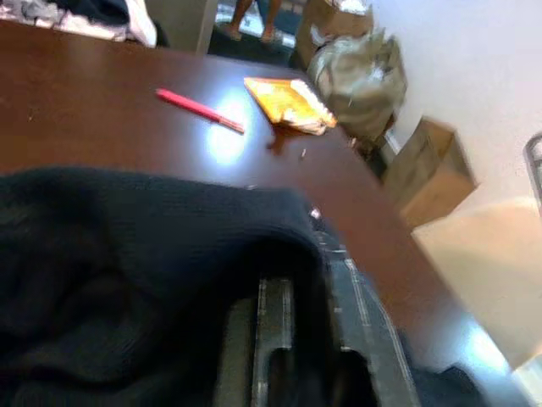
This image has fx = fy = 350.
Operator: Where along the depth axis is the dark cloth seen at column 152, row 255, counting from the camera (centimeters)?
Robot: 7.9 centimeters, roughly.
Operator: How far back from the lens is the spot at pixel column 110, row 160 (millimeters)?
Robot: About 370 millimeters from the camera.
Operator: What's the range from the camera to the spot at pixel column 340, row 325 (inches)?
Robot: Depth: 2.5 inches.
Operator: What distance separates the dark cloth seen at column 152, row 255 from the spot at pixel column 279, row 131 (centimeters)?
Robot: Just about 46.2 centimeters.
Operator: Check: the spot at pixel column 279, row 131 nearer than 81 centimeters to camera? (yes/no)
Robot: Yes.
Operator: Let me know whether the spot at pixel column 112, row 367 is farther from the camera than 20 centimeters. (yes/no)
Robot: No.
